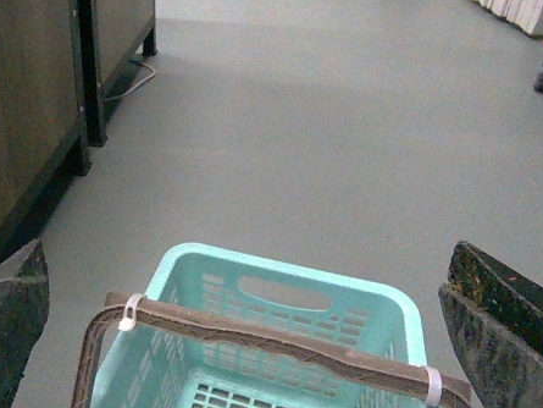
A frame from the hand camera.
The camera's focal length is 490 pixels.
Q: Give the end-effector-frame move to the handle at (x=354, y=365), all three parts. [cm]
A: Right 9.2 cm / down 21.4 cm / forward 13.0 cm.
